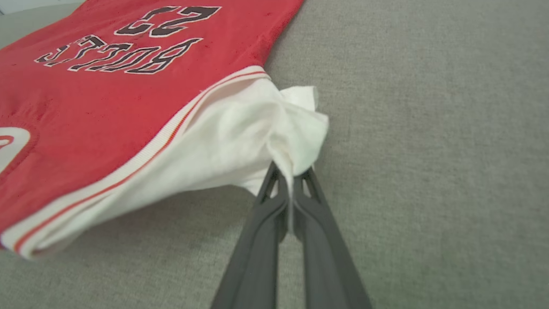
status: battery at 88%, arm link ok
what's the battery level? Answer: 88%
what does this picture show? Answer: A gripper pinching the white edge of a red sports jersey on a grey surface.
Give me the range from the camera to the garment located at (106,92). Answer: The garment located at (106,92) is at a depth of 21.5 cm.
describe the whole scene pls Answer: A red jersey with white trim and dark lettering lies on a plain grey surface, running out of frame at the left and top. Dark gripper fingers come in from the bottom and hold a bunched-up bit of its white edge. The right side of the surface is empty.
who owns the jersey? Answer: Can't tell who owns it from a photo.
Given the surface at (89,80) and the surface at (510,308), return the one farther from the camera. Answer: Depth comparison of the surface at (89,80) and the surface at (510,308): the farther is the surface at (89,80).
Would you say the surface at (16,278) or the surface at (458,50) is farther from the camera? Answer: Between the surface at (16,278) and the surface at (458,50), the more distant from the lens is the surface at (458,50).
